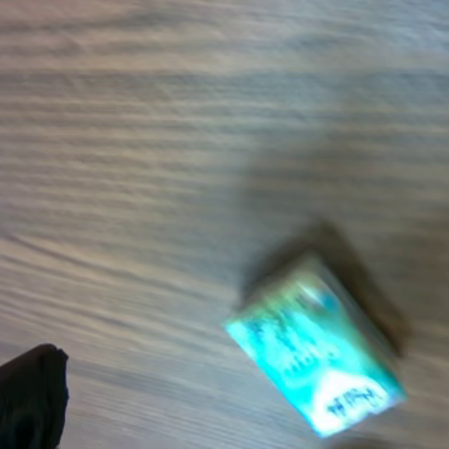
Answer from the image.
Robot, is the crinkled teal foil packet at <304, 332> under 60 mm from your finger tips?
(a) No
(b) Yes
(a) No
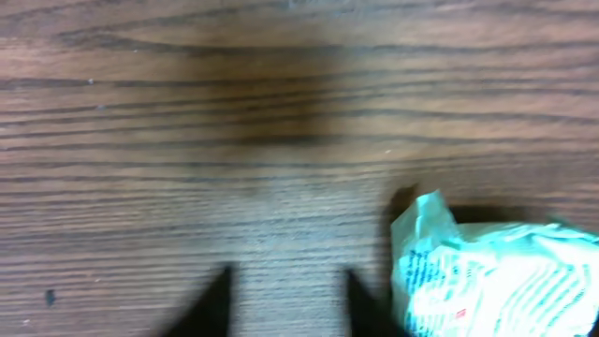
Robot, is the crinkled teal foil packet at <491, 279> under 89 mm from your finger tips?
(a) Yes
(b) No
(a) Yes
